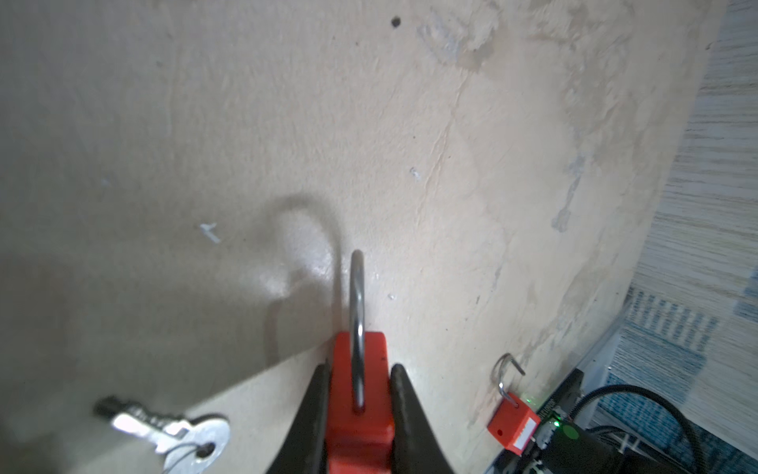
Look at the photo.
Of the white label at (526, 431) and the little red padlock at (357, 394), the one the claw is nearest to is the little red padlock.
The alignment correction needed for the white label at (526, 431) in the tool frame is 15.1 centimetres to the right and 17.7 centimetres down.
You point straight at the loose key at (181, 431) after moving 5.8 centimetres to the left and 0.5 centimetres down.
